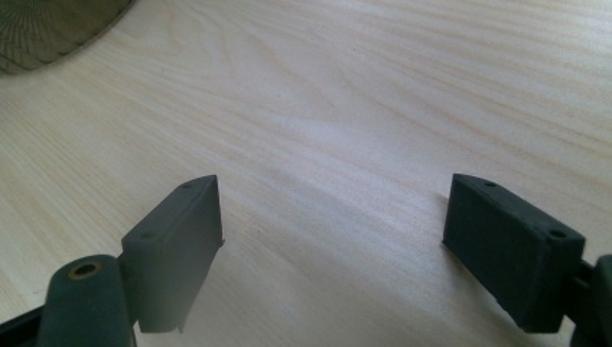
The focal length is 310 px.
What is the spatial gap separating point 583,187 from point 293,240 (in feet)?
0.318

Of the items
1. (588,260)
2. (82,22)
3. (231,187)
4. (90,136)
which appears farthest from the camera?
(82,22)

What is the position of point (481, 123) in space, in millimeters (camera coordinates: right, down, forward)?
(65, -18, 115)

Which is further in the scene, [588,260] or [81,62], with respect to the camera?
[81,62]

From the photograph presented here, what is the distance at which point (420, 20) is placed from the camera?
0.138 metres

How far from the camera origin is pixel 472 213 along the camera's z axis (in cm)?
7.7

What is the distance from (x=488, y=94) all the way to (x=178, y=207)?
116 mm

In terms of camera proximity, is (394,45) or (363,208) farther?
(394,45)

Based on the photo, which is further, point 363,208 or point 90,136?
point 90,136

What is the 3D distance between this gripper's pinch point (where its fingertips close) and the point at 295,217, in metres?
0.017

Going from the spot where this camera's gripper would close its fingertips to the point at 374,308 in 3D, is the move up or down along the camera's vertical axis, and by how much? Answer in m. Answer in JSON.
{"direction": "down", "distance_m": 0.037}

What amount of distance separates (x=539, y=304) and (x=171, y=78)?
0.166 metres

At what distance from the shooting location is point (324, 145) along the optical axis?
126mm

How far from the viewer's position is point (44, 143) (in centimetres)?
15.9

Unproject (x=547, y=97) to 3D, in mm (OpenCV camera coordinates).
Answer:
(88, -27, 113)

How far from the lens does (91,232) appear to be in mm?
134

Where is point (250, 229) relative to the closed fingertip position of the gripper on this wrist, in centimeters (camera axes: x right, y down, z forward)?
(-3.0, 1.5, 0.7)

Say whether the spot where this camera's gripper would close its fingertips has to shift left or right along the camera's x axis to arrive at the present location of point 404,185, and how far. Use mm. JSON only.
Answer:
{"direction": "right", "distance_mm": 27}

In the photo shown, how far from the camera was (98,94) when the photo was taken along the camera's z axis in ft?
0.540

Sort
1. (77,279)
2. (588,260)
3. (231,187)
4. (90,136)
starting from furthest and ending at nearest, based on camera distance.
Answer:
(90,136), (231,187), (588,260), (77,279)

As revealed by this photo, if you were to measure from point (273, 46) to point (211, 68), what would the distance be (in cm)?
3.3

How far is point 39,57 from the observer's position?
0.177m

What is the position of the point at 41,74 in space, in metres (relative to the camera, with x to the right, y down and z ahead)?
(-0.154, -0.057, 0.181)

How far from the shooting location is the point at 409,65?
0.131m

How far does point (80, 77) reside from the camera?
0.568ft

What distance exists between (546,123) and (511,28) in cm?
4.5

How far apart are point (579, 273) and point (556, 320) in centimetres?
1.1
